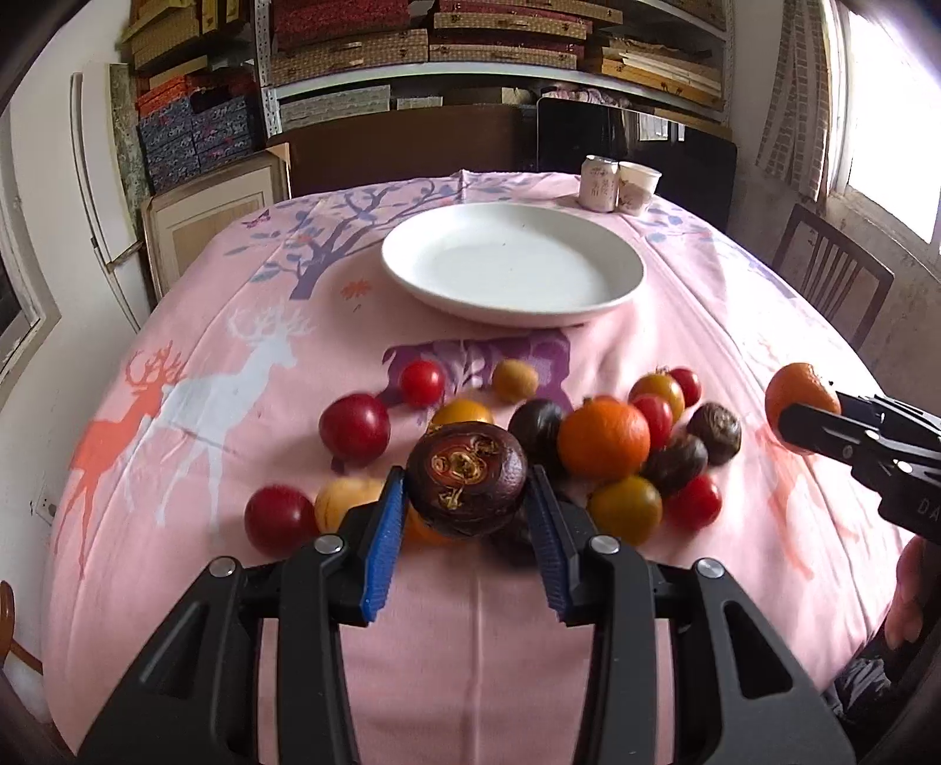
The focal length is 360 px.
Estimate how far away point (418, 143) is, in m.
1.012
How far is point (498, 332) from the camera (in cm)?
28.1
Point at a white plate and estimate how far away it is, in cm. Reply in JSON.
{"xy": [504, 264], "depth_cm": 35.0}
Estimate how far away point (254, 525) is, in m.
0.138
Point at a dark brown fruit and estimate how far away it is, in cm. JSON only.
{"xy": [465, 471], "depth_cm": 11.1}
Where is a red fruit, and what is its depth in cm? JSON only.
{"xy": [354, 423], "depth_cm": 17.8}
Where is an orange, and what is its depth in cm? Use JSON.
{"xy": [603, 442], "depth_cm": 15.1}
